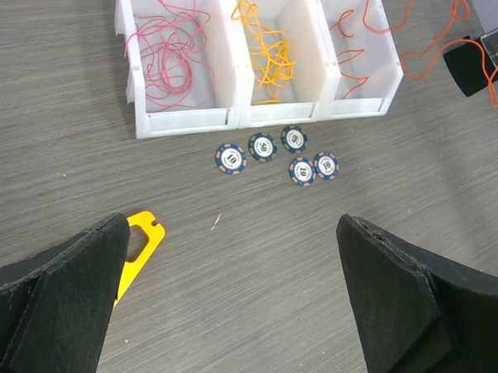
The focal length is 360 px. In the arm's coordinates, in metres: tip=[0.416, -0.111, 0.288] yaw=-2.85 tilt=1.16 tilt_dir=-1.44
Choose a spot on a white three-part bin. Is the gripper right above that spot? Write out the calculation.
White three-part bin: pixel (302, 5)
Where the gripper would land: (154, 253)
Error right in the picture ~ 0.159 m
Error up in the picture ~ 0.315 m
Picture right, in the arm's axes = (cos(yaw), sin(yaw)) = (cos(-2.85), sin(-2.85)) = (-0.958, -0.287)
Picture up, in the arm's axes = (-sin(yaw), cos(yaw)) = (0.287, -0.958)
Move = error right * picture right + error up * picture up = 0.159 * (-0.958, -0.287) + 0.315 * (0.287, -0.958) = (-0.062, -0.347) m
Target = tip + move = (0.416, -0.111) + (-0.062, -0.347) = (0.354, -0.458) m
Length of the move = sqrt((-0.062)**2 + (-0.347)**2) = 0.352 m
Lined up (within 0.02 m)? 0.352 >= 0.02, so no
